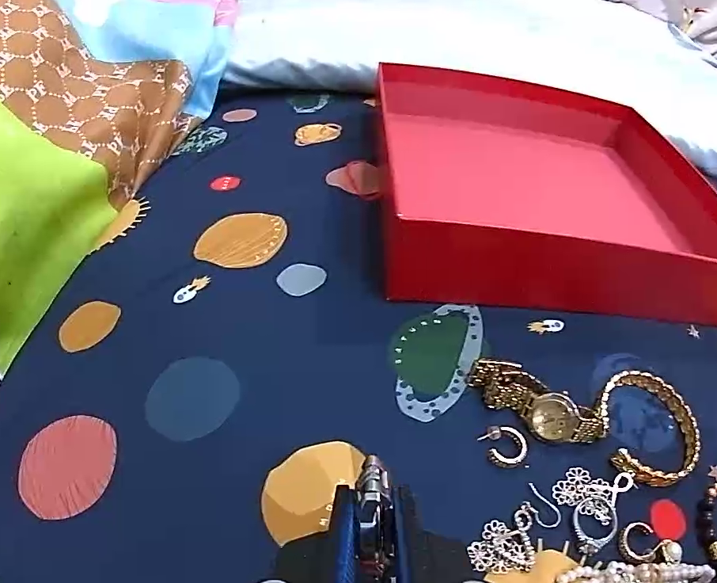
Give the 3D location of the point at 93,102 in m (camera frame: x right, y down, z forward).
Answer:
(-0.190, -0.145, 0.299)

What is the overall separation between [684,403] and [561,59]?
472 mm

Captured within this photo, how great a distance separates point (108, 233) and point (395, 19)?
17.48 inches

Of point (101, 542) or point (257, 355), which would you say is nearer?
point (101, 542)

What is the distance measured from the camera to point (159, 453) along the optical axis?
0.559 ft

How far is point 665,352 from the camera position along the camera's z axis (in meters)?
0.225

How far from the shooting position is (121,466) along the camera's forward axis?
165 millimetres

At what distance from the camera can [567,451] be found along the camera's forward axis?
183mm

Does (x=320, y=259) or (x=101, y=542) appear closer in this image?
(x=101, y=542)

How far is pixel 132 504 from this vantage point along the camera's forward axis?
154 millimetres

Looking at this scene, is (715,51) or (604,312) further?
(715,51)

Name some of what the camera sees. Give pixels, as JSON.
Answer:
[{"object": "silver watch", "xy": [373, 501]}]

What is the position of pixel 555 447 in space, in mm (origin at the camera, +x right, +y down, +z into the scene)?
(82, 63, 184)

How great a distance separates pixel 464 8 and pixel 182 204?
62.7cm

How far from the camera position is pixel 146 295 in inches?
9.19

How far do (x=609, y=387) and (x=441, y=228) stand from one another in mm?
106

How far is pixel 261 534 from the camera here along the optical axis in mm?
151

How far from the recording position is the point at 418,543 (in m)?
0.086
